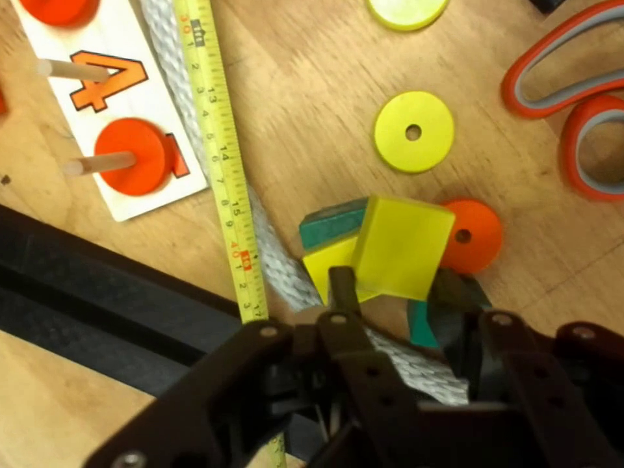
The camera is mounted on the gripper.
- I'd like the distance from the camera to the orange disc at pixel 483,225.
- 0.223 meters
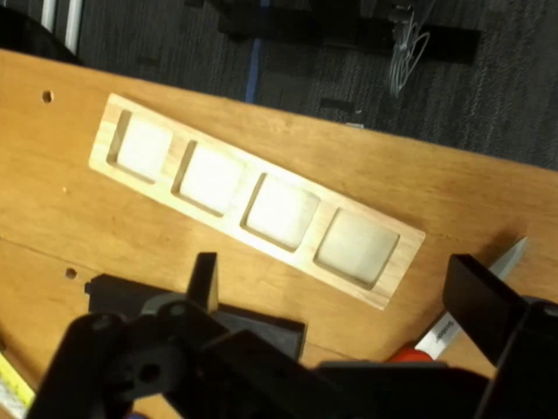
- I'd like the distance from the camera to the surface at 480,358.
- 0.266 meters
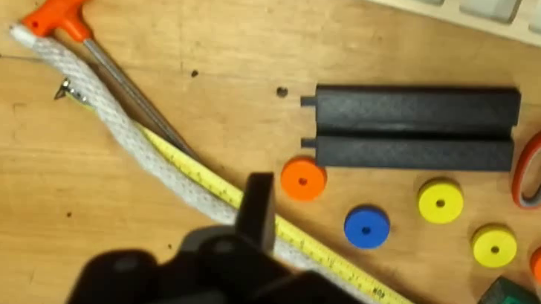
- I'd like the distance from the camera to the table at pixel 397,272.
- 0.483 meters
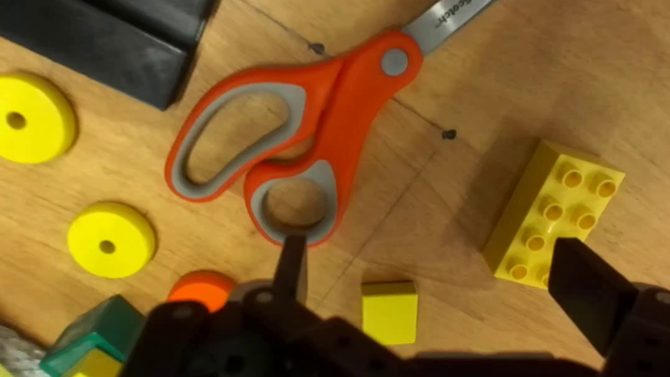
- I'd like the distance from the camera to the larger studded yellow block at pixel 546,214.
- 0.194 meters
